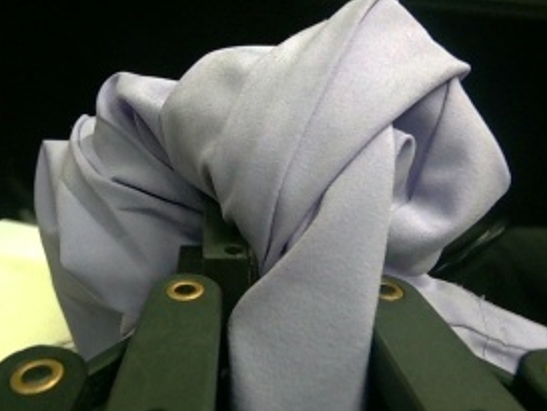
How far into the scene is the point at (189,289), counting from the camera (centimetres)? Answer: Depth: 7.7 cm.
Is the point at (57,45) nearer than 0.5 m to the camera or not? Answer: no
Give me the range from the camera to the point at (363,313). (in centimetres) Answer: 7.2 cm.
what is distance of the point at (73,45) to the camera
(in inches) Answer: It's 40.9 in away.
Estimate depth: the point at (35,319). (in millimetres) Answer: The camera is 458 mm from the point at (35,319).
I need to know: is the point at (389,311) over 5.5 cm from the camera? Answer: yes
